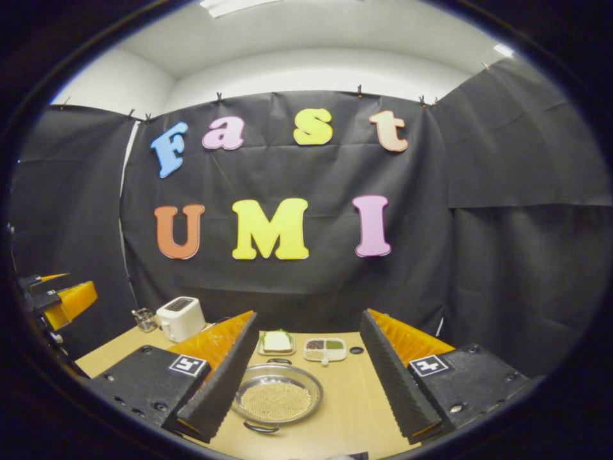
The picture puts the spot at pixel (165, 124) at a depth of 901 mm.
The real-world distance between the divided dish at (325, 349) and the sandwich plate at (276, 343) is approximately 187 mm.
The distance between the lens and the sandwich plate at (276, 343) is 666 mm.
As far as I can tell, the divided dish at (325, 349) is 657 mm from the camera.
